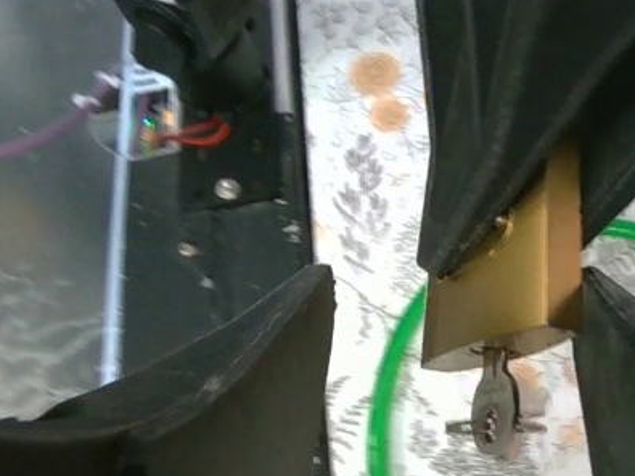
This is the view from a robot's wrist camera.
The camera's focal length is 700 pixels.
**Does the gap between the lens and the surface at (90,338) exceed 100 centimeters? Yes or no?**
no

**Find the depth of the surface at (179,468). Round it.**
7 centimeters

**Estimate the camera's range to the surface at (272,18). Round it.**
57 centimeters

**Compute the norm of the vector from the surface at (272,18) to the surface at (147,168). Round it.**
16 centimeters

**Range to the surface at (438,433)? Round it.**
41 centimeters

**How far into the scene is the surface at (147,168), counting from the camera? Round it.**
53 centimeters

